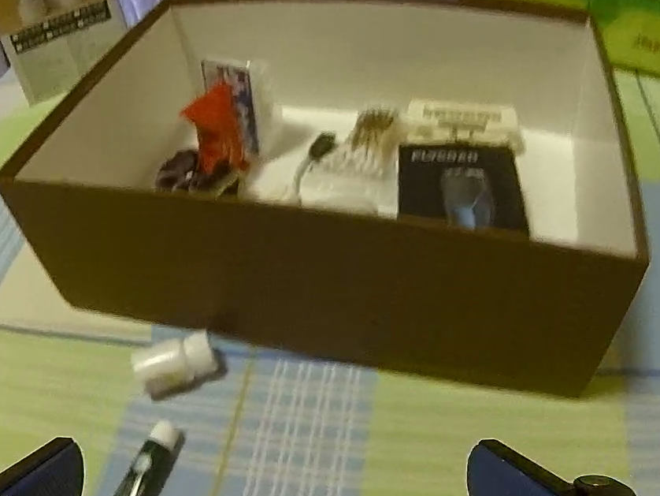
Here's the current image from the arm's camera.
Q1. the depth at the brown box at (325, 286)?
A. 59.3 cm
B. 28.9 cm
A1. B. 28.9 cm

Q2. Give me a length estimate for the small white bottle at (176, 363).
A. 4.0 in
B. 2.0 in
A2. B. 2.0 in

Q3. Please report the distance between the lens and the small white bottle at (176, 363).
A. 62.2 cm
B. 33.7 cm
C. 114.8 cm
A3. B. 33.7 cm

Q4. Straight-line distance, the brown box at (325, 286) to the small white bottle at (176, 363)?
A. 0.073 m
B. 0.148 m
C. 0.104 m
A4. C. 0.104 m

